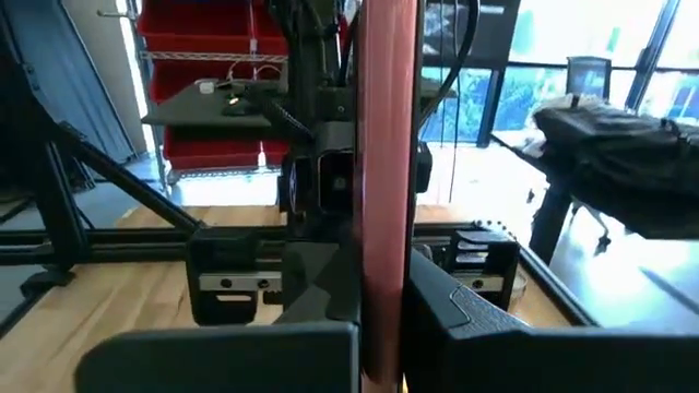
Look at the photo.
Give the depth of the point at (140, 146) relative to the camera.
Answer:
Close to 9 ft.
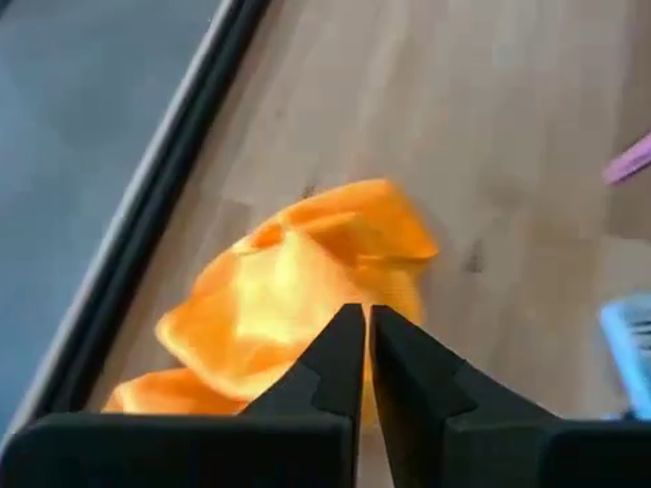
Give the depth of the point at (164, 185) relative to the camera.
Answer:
Close to 1 ft.
